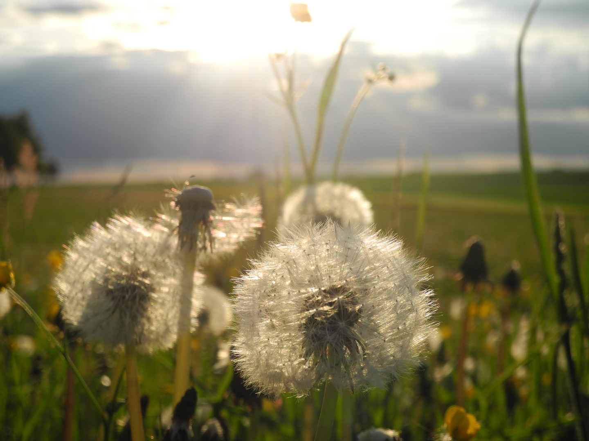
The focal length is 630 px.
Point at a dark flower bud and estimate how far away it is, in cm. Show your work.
Position in the image: (475, 264)
Opposite edges: (473, 284), (477, 239)
Size in the image = √((477 - 473)² + (284 - 239)²) = 45 px
True size ≈ 1.9 cm
Distance from the camera = focal length · true size / size in the image = 630 · 1.9 / 45 = 26.6 cm
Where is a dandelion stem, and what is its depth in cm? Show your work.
Position in the image: (185, 326)
Opposite edges: (179, 402), (188, 246)
Size in the image = √((188 - 179)² + (402 - 246)²) = 156 px
True size ≈ 4.1 cm
Distance from the camera = focal length · true size / size in the image = 630 · 4.1 / 156 = 16.6 cm
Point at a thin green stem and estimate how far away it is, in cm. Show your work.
Position in the image: (324, 107)
Opposite edges: (307, 182), (351, 29)
Size in the image = √((351 - 307)² + (182 - 29)²) = 159 px
True size ≈ 6.2 cm
Distance from the camera = focal length · true size / size in the image = 630 · 6.2 / 159 = 24.6 cm
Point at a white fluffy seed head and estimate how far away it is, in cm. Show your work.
Position in the image: (331, 311)
Opposite edges: (235, 335), (428, 290)
Size in the image = √((428 - 235)² + (335 - 290)²) = 198 px
True size ≈ 4.8 cm
Distance from the camera = focal length · true size / size in the image = 630 · 4.8 / 198 = 15.3 cm
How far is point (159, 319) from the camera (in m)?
0.173
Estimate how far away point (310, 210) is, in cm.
27.0
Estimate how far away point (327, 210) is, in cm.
27.4
